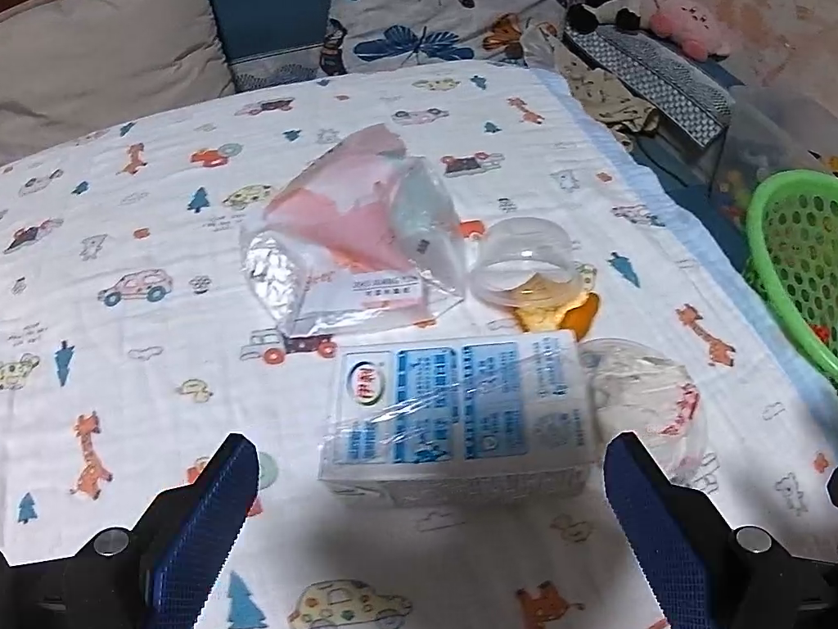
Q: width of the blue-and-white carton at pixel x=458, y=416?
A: Approximately 6.8 cm.
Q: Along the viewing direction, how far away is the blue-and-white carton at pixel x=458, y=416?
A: I'd say 19.4 cm.
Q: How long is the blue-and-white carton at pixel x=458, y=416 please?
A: It comes to about 10.4 cm.
